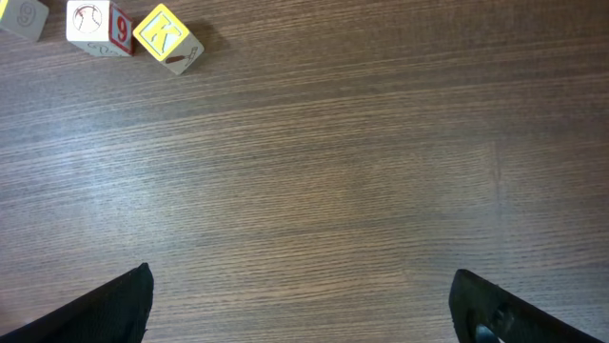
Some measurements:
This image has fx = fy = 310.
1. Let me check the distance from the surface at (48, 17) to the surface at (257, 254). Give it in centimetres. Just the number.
25.3
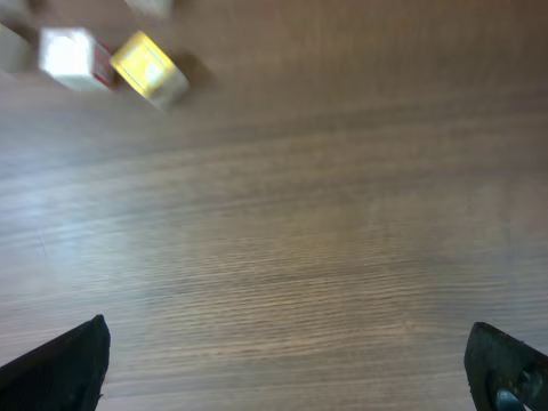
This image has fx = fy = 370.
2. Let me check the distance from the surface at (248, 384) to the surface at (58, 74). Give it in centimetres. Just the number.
24.8
